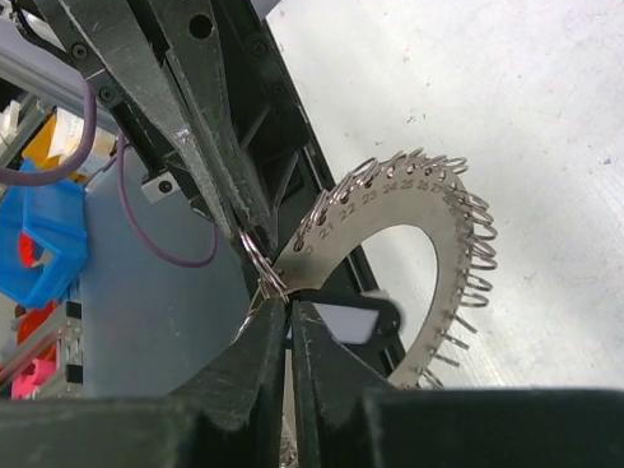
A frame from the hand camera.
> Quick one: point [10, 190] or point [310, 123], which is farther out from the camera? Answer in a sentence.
Comparing how far point [310, 123] and point [10, 190] are from the camera, the farther is point [10, 190].
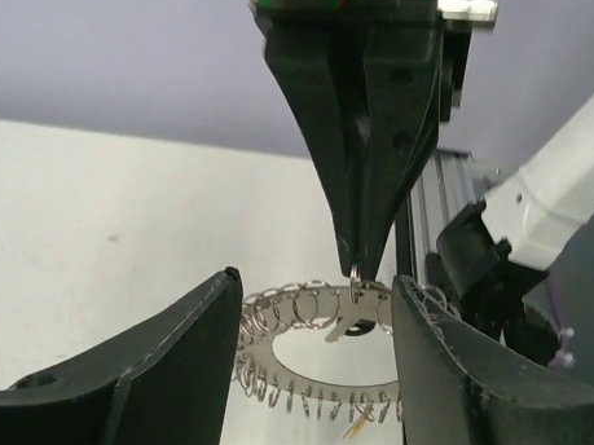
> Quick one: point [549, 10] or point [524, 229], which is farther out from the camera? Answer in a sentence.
Comparing how far point [524, 229] and point [549, 10] are from the camera, the farther is point [549, 10].
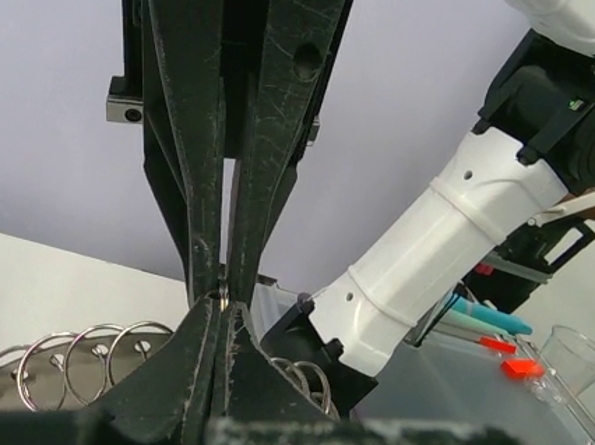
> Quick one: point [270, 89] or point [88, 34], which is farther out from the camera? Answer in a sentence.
Comparing how far point [88, 34] and point [270, 89] are from the camera, the farther is point [88, 34].
